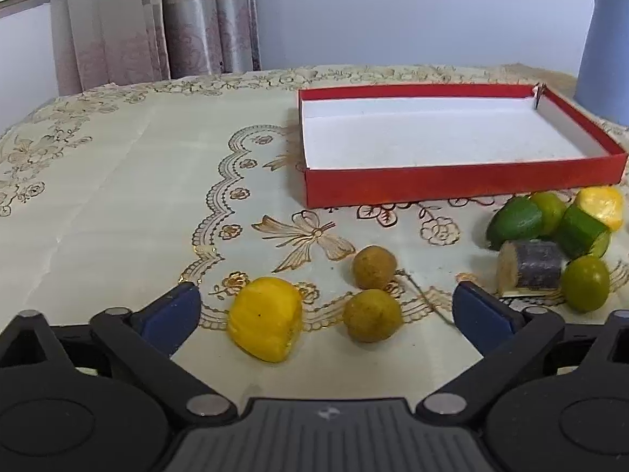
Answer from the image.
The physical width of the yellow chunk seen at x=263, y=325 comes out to 4 cm.
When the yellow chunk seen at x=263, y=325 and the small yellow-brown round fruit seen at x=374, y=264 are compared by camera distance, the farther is the small yellow-brown round fruit.
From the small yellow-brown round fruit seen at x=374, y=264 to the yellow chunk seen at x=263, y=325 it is 8 cm.
